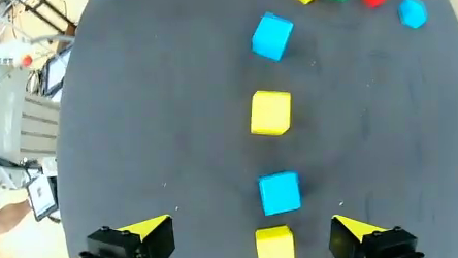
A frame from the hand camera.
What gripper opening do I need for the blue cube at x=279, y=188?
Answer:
It measures about 31 mm.
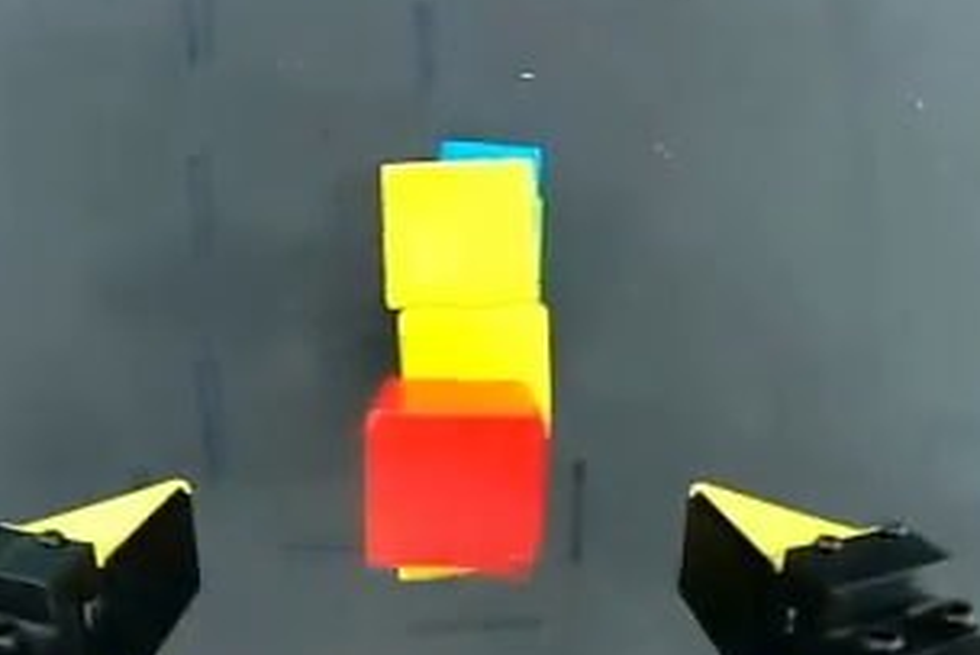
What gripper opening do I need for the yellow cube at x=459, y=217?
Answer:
It measures about 32 mm.
